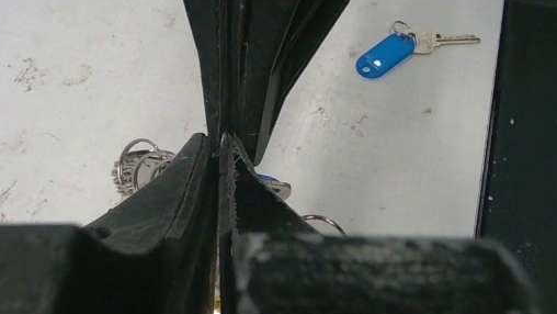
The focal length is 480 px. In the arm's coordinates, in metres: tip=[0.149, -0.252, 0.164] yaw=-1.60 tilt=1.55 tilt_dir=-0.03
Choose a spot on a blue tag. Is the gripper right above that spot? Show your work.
Blue tag: at (393, 51)
Spot straight below the gripper: (265, 284)
Offset right in the image ≈ 0.099 m
Offset up in the image ≈ 0.158 m
Image right, in the arm's axes = (cos(yaw), sin(yaw)) = (cos(-1.60), sin(-1.60)) = (-0.029, -1.000)
Image up, in the arm's axes = (-sin(yaw), cos(yaw)) = (1.000, -0.029)
Move = offset right × image right + offset up × image up = 0.099 × (-0.029, -1.000) + 0.158 × (1.000, -0.029) = (0.155, -0.104) m
New position = tip + move = (0.149, -0.252) + (0.155, -0.104) = (0.304, -0.356) m
Distance to move = √(0.155² + (-0.104)²) = 0.187 m
Lined up (within 0.02 m)? 0.187 ≥ 0.02, so no
